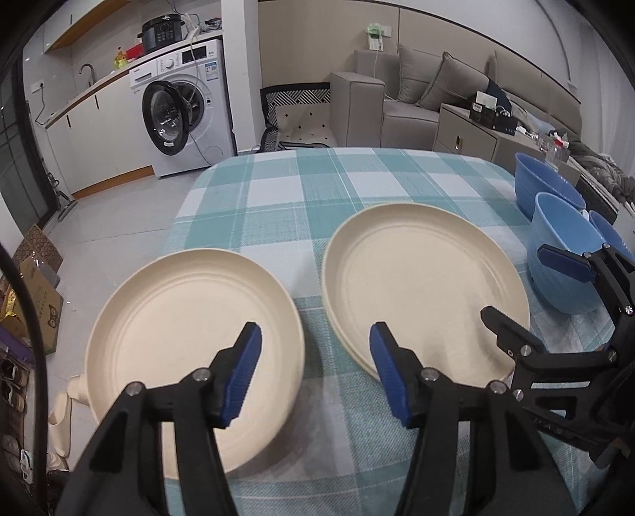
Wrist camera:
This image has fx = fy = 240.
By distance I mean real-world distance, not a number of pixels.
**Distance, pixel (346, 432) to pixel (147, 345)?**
approximately 0.175 meters

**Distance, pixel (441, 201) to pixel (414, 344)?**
approximately 0.238 meters

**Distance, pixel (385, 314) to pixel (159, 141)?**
approximately 1.562 meters

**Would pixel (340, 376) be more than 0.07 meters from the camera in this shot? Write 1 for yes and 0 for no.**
1

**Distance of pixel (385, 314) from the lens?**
approximately 0.189 meters

